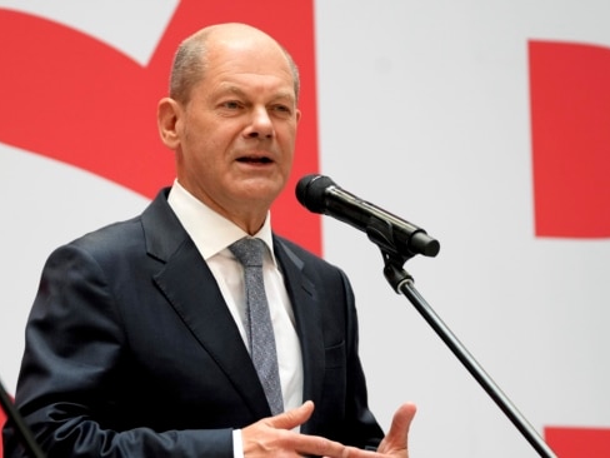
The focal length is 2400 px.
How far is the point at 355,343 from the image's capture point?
17.6 ft

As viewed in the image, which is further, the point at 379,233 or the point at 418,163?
the point at 418,163

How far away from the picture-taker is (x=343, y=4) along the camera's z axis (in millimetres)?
7117

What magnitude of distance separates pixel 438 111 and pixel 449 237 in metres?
0.39

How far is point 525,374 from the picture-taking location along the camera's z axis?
721 centimetres

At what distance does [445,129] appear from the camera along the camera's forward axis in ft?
23.9

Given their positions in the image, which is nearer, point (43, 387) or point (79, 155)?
point (43, 387)

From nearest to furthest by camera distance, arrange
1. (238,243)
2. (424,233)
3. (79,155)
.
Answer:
(424,233) < (238,243) < (79,155)

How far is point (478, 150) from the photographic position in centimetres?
731

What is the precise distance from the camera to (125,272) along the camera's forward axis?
4621 millimetres

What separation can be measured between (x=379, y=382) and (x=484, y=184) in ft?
2.51

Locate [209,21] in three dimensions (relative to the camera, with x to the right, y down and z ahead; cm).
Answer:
(-27, -59, 680)

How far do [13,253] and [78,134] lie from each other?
41 centimetres

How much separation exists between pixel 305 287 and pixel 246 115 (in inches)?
17.9

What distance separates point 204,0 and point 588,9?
1.47 m

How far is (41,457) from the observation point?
2.92m

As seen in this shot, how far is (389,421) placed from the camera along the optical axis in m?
6.84

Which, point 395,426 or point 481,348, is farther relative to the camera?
point 481,348

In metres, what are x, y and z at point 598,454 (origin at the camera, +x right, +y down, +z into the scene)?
(0.89, 0.68, 7.28)

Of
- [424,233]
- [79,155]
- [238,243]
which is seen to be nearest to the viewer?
[424,233]

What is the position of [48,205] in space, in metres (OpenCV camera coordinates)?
(-0.68, -0.06, 6.35)

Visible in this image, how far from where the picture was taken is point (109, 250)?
15.3ft

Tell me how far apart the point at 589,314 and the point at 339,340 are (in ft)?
7.83
